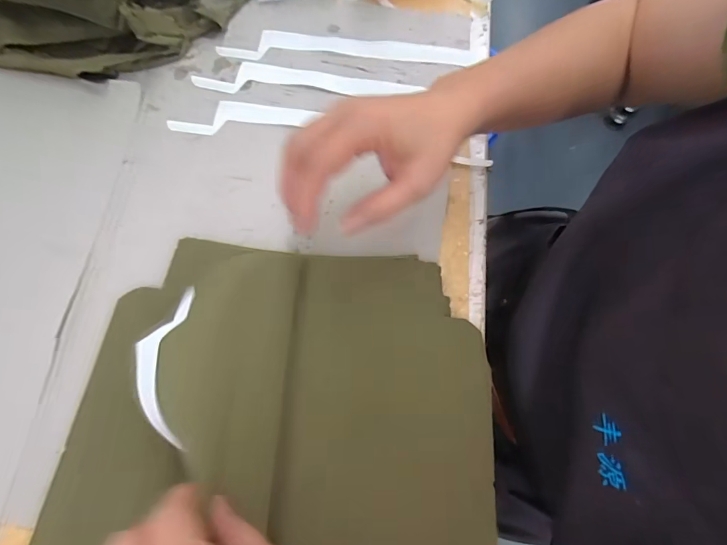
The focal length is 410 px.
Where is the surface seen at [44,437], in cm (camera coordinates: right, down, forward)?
(-24.2, 12.6, 32.5)

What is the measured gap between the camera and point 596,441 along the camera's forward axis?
231 millimetres

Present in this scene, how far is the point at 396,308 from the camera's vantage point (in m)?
0.37

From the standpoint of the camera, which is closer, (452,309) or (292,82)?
(452,309)

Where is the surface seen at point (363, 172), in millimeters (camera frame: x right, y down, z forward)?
(1, -62, 254)

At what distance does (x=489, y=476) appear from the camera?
31.2cm

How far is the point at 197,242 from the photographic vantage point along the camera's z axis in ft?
1.20

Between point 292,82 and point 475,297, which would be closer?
point 475,297

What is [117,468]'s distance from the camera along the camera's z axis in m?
0.31

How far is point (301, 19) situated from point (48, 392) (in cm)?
43.0

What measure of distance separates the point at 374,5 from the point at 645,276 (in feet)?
1.38

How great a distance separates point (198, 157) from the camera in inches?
16.03

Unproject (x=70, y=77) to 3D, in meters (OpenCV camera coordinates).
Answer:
(-0.284, -0.190, 0.415)

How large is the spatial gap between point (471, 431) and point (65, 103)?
0.49 m

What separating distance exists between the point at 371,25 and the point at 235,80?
0.529 feet

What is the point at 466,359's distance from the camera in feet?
1.17

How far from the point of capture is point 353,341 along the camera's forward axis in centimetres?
37.0

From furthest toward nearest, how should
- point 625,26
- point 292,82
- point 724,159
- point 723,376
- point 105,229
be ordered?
point 292,82 > point 105,229 > point 625,26 > point 724,159 > point 723,376

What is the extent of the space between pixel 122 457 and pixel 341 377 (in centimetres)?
17.2

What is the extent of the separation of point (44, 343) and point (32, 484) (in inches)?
4.18

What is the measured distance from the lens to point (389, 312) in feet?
1.21

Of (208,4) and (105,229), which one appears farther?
(208,4)

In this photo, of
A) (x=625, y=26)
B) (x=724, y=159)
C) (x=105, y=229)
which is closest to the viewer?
(x=724, y=159)
